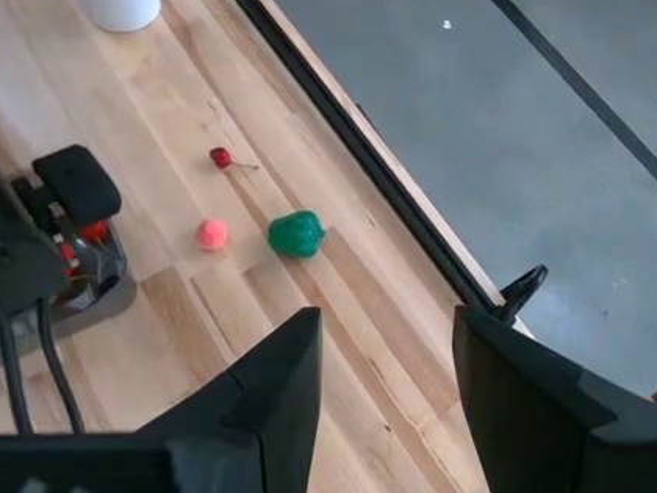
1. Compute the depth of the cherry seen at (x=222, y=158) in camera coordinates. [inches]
Somewhere near 22.3 inches.
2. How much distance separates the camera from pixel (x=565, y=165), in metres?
Looks like 1.714 metres.
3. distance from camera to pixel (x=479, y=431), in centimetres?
Depth: 9.0 centimetres.
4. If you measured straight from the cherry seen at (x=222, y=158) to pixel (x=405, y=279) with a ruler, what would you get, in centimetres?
Just about 24.2 centimetres.
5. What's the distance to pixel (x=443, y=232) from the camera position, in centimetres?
Pixel (x=443, y=232) sits about 56.4 centimetres away.
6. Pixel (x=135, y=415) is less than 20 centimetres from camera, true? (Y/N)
N
